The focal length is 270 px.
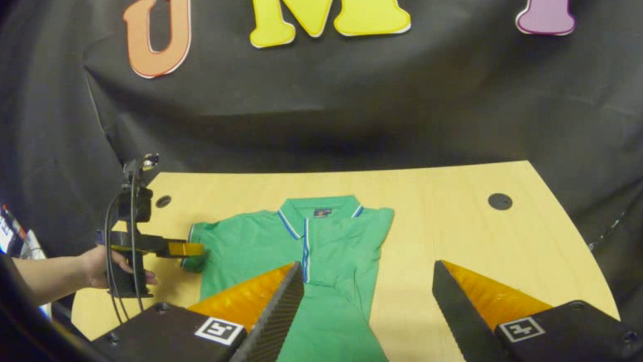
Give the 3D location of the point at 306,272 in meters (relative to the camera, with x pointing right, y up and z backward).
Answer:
(-0.029, -0.170, -0.415)

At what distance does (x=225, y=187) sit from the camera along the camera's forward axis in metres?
0.675

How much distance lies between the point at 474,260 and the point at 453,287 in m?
0.334

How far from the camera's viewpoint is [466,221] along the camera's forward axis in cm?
45.1

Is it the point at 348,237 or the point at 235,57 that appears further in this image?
the point at 235,57

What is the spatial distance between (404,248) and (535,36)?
0.550 meters

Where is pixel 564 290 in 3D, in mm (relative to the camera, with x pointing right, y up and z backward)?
(375, -227, -257)

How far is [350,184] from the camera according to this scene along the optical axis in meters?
0.615

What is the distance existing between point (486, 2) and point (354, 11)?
0.263m

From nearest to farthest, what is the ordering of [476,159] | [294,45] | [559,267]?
[559,267] → [294,45] → [476,159]

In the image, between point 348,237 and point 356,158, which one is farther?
point 356,158

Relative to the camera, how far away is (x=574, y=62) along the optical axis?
31.6 cm

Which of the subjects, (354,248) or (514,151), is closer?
(354,248)

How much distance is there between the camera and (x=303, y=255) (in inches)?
17.51

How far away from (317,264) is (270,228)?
0.449 ft

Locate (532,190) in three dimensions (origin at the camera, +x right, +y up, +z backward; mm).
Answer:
(469, -40, -462)

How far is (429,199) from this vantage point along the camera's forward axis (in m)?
0.525

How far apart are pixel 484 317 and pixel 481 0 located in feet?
1.809

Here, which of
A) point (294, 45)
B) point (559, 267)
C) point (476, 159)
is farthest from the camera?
point (476, 159)

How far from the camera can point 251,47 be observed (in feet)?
1.666

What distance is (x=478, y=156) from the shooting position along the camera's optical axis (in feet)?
1.883

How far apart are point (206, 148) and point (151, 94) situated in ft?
0.908

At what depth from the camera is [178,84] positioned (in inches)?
24.10
